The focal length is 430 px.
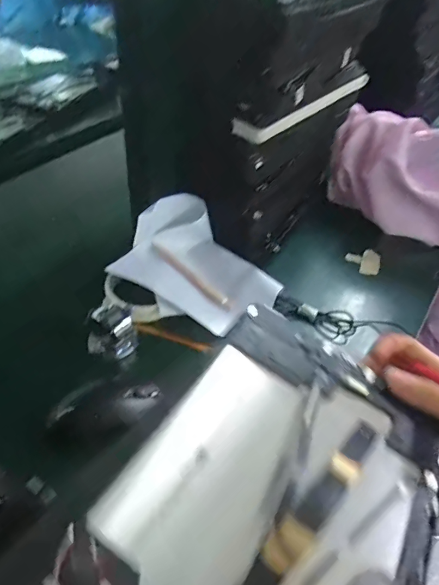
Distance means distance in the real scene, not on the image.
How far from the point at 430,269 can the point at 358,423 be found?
1.627 feet

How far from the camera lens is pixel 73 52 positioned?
5.092 feet

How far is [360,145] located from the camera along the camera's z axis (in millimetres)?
635

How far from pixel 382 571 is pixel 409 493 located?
0.154 ft

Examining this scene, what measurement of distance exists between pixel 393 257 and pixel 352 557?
1.837 ft

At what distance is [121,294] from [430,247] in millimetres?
471

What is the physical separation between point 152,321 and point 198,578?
341 millimetres

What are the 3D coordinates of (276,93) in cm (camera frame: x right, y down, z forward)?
(6.0, -20.8, 44.9)

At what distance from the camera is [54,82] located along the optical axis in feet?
3.425

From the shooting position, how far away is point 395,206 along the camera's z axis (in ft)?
2.106

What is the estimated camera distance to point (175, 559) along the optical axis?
186mm

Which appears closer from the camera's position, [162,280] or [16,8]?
[162,280]

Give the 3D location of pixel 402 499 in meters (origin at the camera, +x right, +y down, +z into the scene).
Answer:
(0.098, 0.111, 0.230)

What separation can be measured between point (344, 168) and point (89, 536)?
62.2 centimetres

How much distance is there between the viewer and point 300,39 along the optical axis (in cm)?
41.7

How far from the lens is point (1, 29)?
145.3 cm

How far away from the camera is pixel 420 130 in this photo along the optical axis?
62.2 cm

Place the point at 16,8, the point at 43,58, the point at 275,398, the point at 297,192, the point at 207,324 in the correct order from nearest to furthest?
1. the point at 275,398
2. the point at 207,324
3. the point at 297,192
4. the point at 43,58
5. the point at 16,8

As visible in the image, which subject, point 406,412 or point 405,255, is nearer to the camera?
point 406,412

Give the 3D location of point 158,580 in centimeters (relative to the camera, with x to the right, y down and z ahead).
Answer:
(-2.5, 11.9, 17.8)

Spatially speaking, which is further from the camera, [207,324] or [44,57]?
[44,57]

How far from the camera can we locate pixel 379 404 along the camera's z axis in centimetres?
26.8

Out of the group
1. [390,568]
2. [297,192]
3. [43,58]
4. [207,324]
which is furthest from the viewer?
[43,58]
